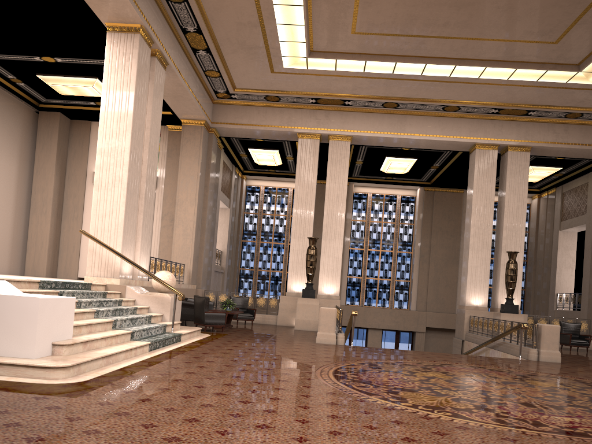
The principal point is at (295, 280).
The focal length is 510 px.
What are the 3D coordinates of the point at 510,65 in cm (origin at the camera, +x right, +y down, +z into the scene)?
(555, -555, 1316)

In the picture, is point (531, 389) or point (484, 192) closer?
point (531, 389)

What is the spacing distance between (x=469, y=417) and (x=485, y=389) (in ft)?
6.31

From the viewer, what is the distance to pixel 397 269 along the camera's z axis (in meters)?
23.8

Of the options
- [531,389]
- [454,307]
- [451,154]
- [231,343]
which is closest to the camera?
[531,389]

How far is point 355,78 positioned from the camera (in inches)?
572

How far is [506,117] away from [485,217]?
325 cm

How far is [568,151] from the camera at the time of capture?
1655 cm

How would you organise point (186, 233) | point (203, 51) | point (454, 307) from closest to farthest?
1. point (203, 51)
2. point (186, 233)
3. point (454, 307)

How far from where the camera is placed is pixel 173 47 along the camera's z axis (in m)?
12.4

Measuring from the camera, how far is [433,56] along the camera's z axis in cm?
1315

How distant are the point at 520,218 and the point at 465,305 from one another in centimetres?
332

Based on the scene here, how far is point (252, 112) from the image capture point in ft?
55.0

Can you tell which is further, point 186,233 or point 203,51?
point 186,233

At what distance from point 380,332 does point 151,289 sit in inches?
518

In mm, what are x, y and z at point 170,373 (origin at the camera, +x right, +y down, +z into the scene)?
(-1498, 1111, 6068)

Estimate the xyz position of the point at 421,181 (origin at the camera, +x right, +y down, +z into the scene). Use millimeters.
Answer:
(5657, -4438, 22914)

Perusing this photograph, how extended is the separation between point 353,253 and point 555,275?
860 centimetres

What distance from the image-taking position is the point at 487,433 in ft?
14.2

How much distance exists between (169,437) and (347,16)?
10.9m

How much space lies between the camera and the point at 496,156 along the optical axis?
1649cm

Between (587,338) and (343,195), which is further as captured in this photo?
(343,195)

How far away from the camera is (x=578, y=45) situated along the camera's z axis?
12099 millimetres
